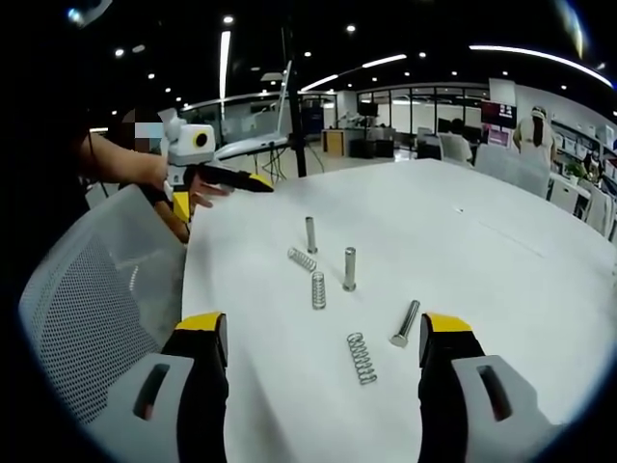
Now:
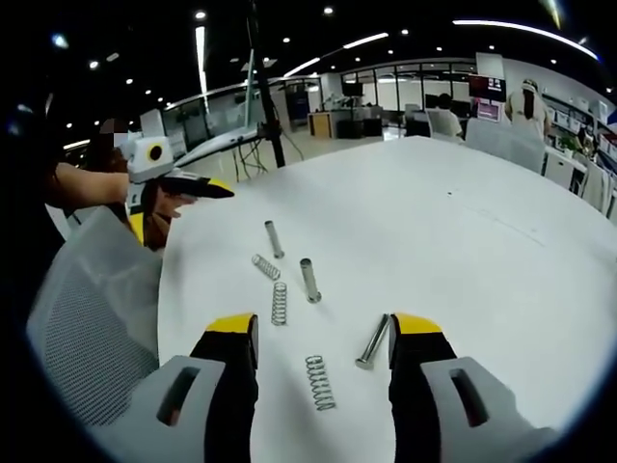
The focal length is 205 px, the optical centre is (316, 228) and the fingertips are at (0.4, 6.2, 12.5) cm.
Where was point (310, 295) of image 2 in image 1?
[347, 284]
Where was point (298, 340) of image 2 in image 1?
[336, 321]
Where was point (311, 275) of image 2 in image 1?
[353, 263]
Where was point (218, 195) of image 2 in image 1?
[257, 189]
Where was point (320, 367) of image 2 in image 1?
[361, 344]
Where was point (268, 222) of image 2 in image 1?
[308, 218]
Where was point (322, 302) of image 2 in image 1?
[356, 291]
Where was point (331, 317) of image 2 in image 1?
[365, 303]
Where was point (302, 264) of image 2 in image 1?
[347, 251]
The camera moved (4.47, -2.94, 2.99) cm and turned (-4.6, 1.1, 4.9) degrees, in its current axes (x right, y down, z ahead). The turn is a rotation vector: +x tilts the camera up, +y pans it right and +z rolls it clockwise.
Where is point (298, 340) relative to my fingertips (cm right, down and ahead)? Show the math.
Match in image 1: (336, 321)
Lens distortion: too large to triangulate
Depth ≈ 18.1 cm
Right of the camera ≈ -1.8 cm
Down from the camera ≈ 11.1 cm
From the fingertips = (right, down, depth) − fingertips = (-1.8, 11.1, 18.1) − (0.4, 6.2, 12.5) = (-2.2, 4.9, 5.6) cm
Would the fingertips close on that exact spot? no
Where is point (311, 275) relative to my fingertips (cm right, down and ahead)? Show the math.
Match in image 1: (353, 263)
Lens distortion: small
With the camera's turn undone = (353, 263) rotated by (4.6, -1.1, -4.9) degrees = (351, 243)
Disparity in x = 351 − 311 = 40 px
Pixels from centre = 351 − 316 = 35 px
Depth = (focal length × move right − pixels from centre × move ahead) / disparity = (205 × 4.47 − 35 × 2.99) / 40 = (916.35 − 104.65) / 40 = 811.7 / 40 = 20.3 cm
Right of the camera = (x − centre x) × depth / focal length = (311 − 316) × 20.3 / 205 = -0.5 cm
Down from the camera = (y − centre y) × depth / focal length = (275 − 228) × 20.3 / 205 = 4.7 cm
From the fingertips = (right, down, depth) − fingertips = (-0.5, 4.7, 20.3) − (0.4, 6.2, 12.5) = (-0.9, -1.5, 7.8) cm
Would the fingertips close on that exact spot? no
